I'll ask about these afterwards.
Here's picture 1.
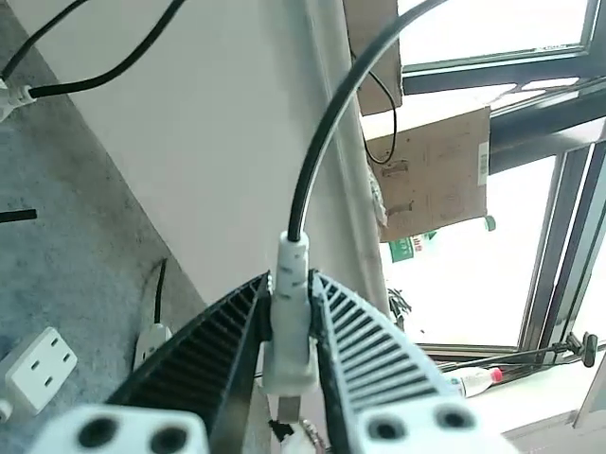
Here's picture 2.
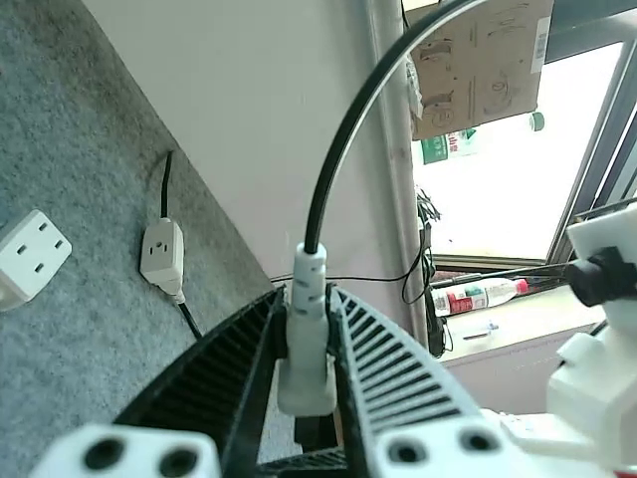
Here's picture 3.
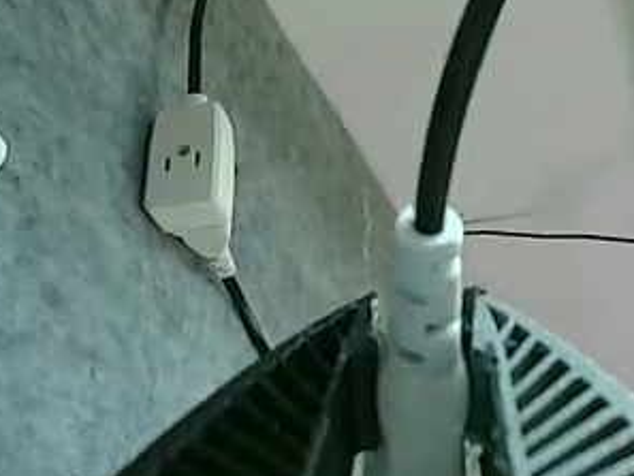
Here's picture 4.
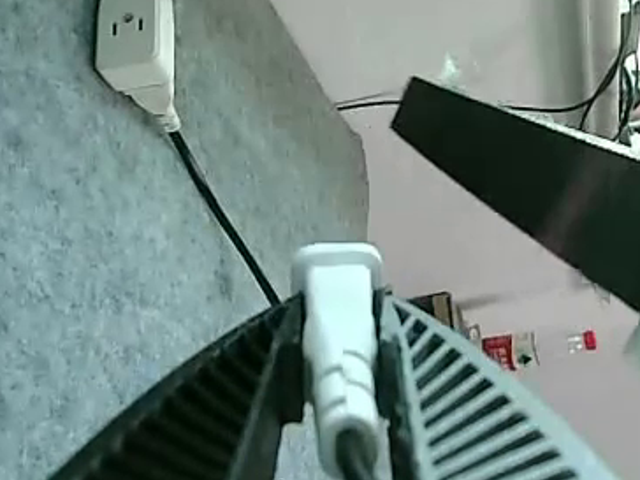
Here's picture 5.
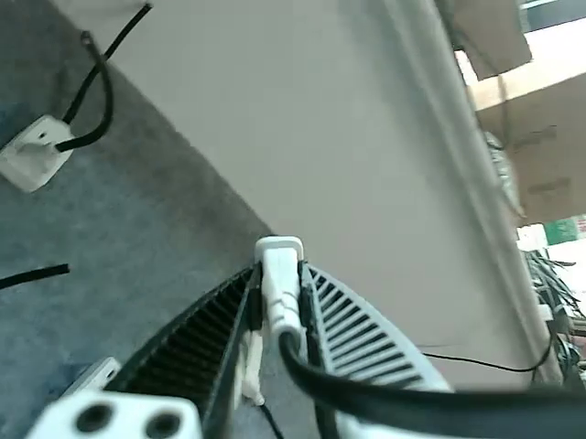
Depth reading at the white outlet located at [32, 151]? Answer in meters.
Approximately 0.300 metres.

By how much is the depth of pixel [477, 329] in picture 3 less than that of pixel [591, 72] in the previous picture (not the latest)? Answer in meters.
0.569 metres.

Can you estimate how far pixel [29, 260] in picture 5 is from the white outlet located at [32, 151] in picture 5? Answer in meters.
Approximately 0.083 metres.

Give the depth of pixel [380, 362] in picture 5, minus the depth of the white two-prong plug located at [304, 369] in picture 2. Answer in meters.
-0.037 metres.

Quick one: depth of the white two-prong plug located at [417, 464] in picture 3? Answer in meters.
Approximately 0.124 metres.

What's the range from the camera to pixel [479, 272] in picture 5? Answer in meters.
Approximately 0.539 metres.

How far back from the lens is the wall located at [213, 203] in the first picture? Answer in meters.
Approximately 0.518 metres.

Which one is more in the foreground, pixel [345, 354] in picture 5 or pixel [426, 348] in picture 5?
Pixel [345, 354] in picture 5.

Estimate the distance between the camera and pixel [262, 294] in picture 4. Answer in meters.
Approximately 0.469 metres.

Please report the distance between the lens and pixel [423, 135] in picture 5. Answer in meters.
Approximately 0.425 metres.

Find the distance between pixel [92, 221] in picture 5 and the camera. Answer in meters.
Approximately 0.322 metres.

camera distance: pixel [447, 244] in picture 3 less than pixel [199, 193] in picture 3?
Yep.

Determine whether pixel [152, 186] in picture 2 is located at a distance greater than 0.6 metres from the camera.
Nope.

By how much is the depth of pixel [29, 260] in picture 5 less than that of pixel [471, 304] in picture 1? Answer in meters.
1.613 metres.

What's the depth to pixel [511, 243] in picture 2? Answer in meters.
Approximately 1.894 metres.

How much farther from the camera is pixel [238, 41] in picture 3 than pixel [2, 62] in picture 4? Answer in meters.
0.224 metres.

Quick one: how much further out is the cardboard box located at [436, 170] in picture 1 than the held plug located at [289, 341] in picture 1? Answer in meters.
Approximately 0.503 metres.

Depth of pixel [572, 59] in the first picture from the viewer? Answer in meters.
Approximately 1.130 metres.

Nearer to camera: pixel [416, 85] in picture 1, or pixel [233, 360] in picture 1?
Pixel [233, 360] in picture 1.

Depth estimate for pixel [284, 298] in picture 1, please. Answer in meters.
Approximately 0.124 metres.

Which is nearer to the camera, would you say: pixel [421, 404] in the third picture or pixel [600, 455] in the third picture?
Pixel [600, 455] in the third picture.

